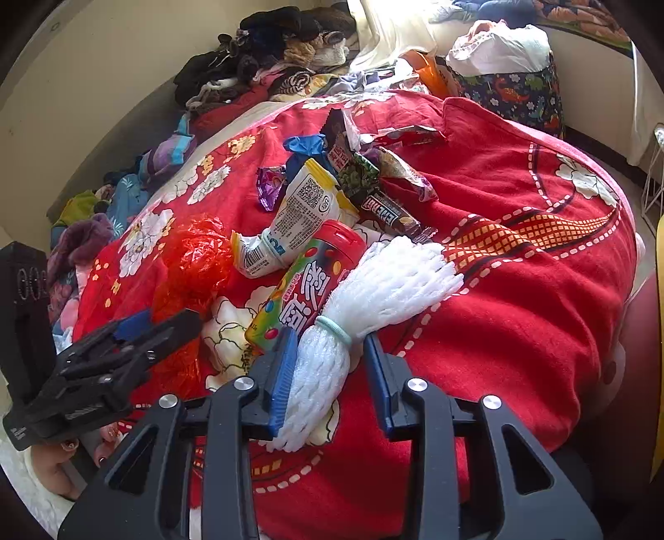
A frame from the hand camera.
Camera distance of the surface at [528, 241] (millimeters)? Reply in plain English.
Along the camera's viewing axis, the surface at [528, 241] is 126 mm out.
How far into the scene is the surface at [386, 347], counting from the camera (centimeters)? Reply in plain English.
Seen from the camera, the surface at [386, 347] lies at a depth of 13.0 cm.
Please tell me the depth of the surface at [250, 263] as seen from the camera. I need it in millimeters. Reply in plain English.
The surface at [250, 263] appears at a camera distance of 178 mm.
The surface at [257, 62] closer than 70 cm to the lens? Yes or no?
No
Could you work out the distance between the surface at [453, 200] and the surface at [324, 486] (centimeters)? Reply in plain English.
The distance from the surface at [453, 200] to the surface at [324, 486] is 20.7 cm.
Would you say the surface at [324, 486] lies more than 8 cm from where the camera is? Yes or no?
Yes
